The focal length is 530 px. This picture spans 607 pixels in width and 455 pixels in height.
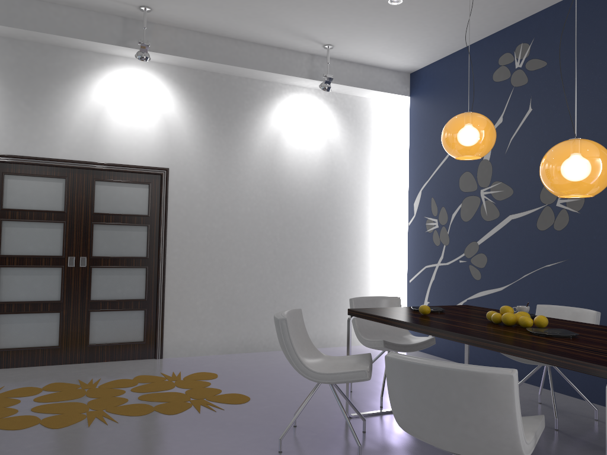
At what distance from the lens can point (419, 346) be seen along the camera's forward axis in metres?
4.19

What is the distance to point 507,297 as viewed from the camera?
517 cm

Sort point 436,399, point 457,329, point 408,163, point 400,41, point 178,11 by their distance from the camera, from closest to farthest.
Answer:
point 436,399 < point 457,329 < point 178,11 < point 400,41 < point 408,163

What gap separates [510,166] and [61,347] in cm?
482

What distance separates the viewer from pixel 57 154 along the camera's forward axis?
207 inches

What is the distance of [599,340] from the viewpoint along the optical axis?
2.67 meters

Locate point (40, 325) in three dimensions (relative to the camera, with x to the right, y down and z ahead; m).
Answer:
(-2.60, 0.97, 5.19)

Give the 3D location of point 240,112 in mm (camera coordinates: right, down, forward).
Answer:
(-733, -1338, 6101)

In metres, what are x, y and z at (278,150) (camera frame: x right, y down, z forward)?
(-0.29, -0.92, 6.29)

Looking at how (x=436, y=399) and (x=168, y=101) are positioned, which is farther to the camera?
(x=168, y=101)

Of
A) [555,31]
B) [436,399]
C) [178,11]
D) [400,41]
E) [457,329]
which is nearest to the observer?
[436,399]

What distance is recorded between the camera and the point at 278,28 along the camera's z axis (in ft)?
17.9

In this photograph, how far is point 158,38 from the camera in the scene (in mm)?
5430

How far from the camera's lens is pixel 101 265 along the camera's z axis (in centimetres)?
543

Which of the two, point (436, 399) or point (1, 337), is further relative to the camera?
point (1, 337)

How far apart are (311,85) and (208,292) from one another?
2767 millimetres

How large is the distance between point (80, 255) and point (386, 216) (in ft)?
12.3

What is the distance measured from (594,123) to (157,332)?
464cm

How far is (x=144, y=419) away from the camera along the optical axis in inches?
145

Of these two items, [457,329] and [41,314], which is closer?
[457,329]

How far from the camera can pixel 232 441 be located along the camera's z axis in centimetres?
328

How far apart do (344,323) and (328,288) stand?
504 mm

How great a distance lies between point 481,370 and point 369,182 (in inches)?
200
